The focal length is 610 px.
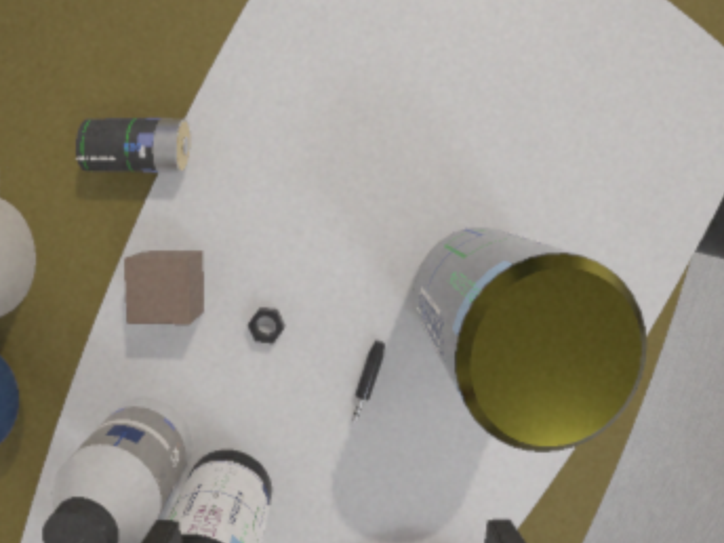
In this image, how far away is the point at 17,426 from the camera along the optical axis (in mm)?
305

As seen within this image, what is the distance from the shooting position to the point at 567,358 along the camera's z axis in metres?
0.181

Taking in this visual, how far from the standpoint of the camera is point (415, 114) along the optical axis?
289mm

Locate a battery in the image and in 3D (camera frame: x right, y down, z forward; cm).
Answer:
[133,144], at (-10.2, -6.1, 26.1)

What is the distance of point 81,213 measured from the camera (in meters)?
0.291

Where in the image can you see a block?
[165,287]

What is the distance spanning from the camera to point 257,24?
0.280 metres

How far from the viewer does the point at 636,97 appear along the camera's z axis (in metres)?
0.290

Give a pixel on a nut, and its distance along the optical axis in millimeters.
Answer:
(266,335), 296 millimeters

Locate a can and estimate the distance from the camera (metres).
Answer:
(531, 337), 0.180 metres

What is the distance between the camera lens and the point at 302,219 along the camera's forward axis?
0.294m

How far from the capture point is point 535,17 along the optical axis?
0.284 m

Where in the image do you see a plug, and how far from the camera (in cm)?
(369, 377), 29.8 cm
